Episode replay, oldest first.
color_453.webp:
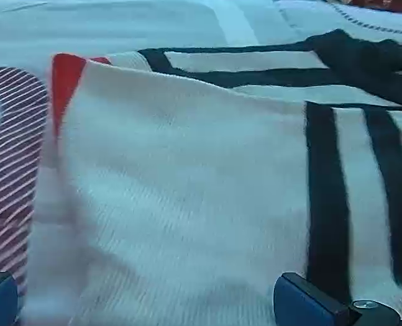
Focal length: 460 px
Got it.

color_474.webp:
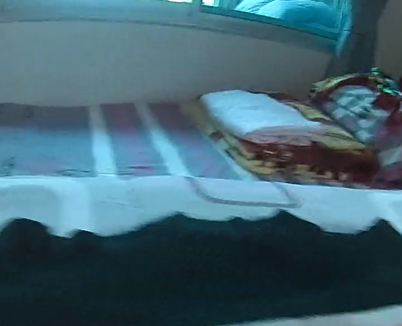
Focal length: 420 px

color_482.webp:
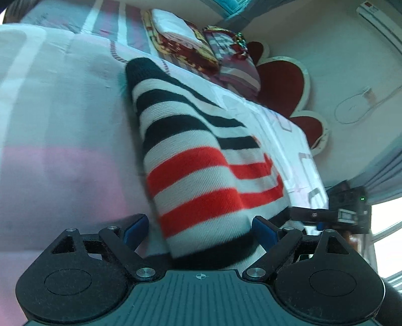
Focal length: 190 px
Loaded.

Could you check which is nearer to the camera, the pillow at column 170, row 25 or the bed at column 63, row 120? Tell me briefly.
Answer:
The bed is closer to the camera.
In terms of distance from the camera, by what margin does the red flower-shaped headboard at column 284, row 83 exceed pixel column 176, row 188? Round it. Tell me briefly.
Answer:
About 137 centimetres.
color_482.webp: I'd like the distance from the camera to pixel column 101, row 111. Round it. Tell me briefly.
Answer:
It's roughly 16 centimetres from the lens.
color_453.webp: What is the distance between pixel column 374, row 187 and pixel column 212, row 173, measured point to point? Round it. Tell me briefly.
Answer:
Approximately 8 centimetres.
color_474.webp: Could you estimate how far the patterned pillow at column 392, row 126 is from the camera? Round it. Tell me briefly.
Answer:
That's 147 centimetres.
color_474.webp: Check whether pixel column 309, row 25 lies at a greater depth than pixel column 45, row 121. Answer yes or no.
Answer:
yes
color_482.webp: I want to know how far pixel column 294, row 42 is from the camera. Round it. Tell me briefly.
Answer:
It's roughly 142 centimetres from the lens.
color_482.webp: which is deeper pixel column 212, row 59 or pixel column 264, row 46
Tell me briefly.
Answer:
The farther one is pixel column 264, row 46.
